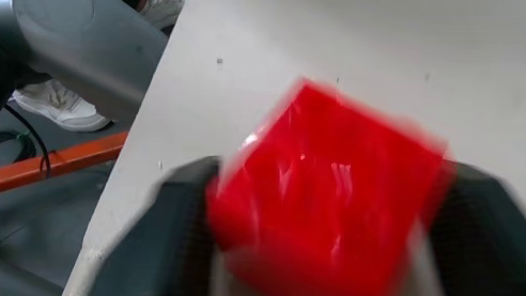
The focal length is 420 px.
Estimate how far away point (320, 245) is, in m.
0.07
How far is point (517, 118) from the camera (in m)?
0.12
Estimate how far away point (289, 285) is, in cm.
8.1
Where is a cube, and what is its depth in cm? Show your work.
Pixel: (326, 205)
Opposite edges: (235, 166), (407, 251)
Span in the image = sqrt((407 - 235)^2 + (251 - 166)^2) = 192 px
Real span ≈ 3.3 cm
Distance from the camera = focal length * real span / span in the image = 420 * 3.3 / 192 = 7.2 cm
